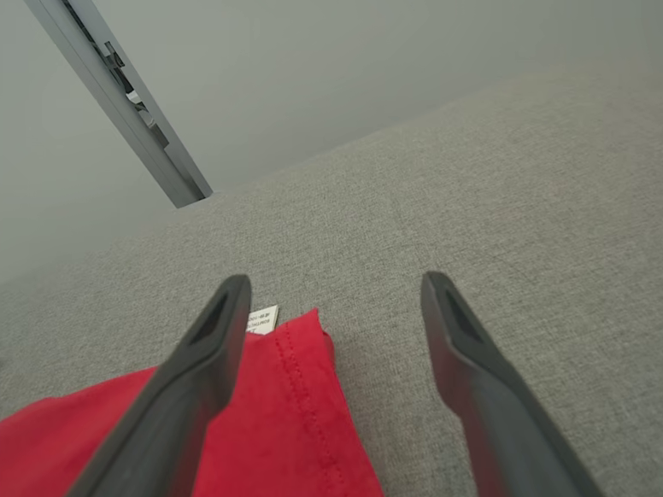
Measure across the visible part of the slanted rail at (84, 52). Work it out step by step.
Actual span ≈ 7.3 cm
Edge pixels: (69, 63), (113, 33)
Apparent span = √((113 − 69)² + (63 − 33)²) = 53 px
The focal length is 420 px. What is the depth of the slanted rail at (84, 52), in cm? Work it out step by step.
Depth = focal length × actual span / apparent span = 420 × 7.3 / 53 = 57.8 cm
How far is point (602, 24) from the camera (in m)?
0.564
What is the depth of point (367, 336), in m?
0.189
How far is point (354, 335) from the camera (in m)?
0.192
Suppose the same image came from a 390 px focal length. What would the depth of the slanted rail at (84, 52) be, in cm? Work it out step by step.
Depth = focal length × actual span / apparent span = 390 × 7.3 / 53 = 53.7 cm
